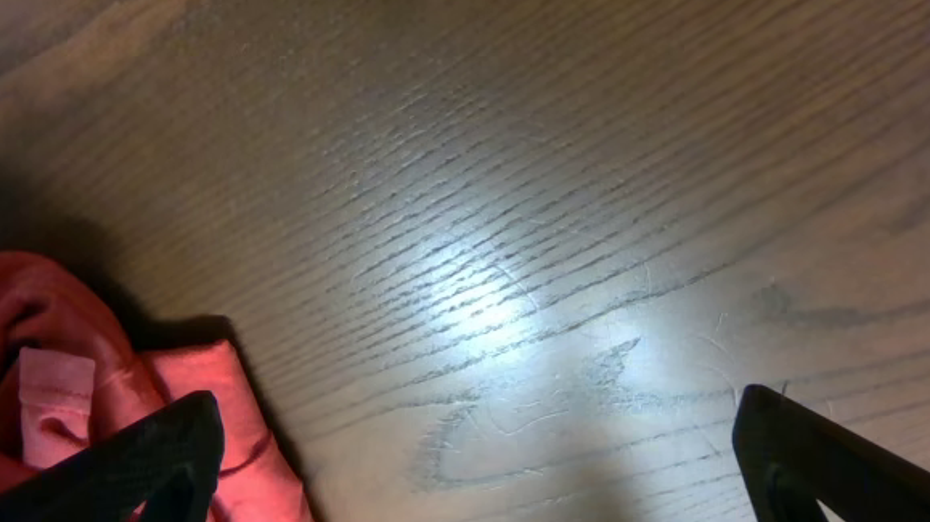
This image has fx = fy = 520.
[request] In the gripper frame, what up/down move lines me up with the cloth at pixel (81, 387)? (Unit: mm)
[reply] 59 mm down.
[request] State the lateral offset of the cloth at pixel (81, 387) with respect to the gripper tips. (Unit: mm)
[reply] 147 mm to the left.
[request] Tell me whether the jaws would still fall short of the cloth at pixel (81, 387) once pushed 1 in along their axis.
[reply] Yes.
